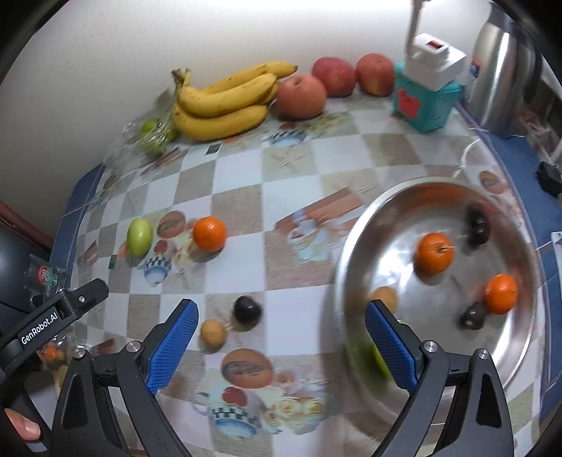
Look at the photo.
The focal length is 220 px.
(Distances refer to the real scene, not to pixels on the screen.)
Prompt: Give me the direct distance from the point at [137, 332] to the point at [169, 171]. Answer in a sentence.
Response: The real-world distance between the point at [137, 332] and the point at [169, 171] is approximately 24.8 cm.

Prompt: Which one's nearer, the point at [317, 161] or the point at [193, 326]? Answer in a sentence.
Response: Between the point at [317, 161] and the point at [193, 326], the lens is nearest to the point at [193, 326].

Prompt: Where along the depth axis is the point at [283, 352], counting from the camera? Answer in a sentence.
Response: The point at [283, 352] lies at roughly 17.5 cm from the camera.

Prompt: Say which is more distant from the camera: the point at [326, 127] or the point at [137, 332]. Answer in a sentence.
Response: Comparing how far the point at [326, 127] and the point at [137, 332] are from the camera, the farther is the point at [326, 127].

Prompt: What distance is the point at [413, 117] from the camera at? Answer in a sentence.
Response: By my estimate, the point at [413, 117] is 22.1 cm from the camera.

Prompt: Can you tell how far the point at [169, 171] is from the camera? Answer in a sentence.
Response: The range from the camera to the point at [169, 171] is 30.6 cm.

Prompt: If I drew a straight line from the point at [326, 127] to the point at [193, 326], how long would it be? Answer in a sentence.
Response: Measured point to point, the point at [326, 127] and the point at [193, 326] are 28.1 cm apart.

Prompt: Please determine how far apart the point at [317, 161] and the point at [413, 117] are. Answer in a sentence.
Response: Going straight from the point at [317, 161] to the point at [413, 117] covers 16.5 cm.

